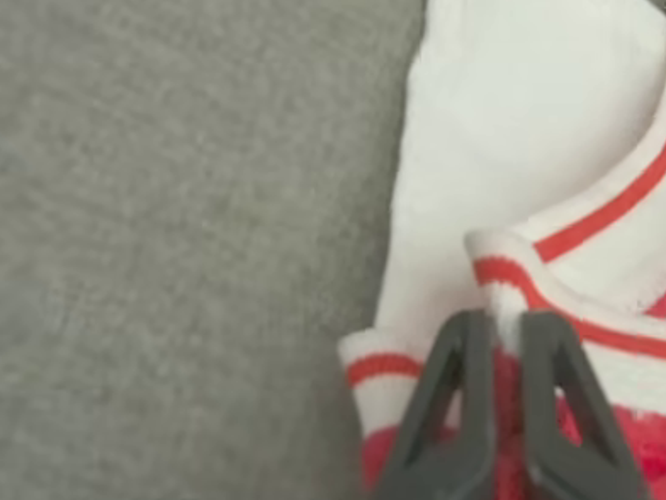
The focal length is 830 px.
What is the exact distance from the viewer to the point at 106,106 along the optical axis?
0.136 metres

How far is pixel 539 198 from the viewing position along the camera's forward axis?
16.0 centimetres

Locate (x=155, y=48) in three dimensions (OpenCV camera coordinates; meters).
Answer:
(-0.027, -0.032, 0.143)

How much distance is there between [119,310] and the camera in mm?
126

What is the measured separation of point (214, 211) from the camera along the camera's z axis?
136 mm

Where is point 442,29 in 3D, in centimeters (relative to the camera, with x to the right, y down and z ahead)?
(2.2, -4.5, 16.9)

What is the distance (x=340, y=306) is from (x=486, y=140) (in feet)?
0.163

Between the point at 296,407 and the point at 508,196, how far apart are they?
0.195ft

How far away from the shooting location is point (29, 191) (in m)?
0.128

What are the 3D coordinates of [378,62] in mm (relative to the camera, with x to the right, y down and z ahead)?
(9, -35, 160)

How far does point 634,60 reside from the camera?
185mm

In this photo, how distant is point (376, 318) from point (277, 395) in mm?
20

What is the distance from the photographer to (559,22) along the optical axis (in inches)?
7.20

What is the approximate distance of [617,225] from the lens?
0.154 m

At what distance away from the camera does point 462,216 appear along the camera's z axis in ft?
0.494
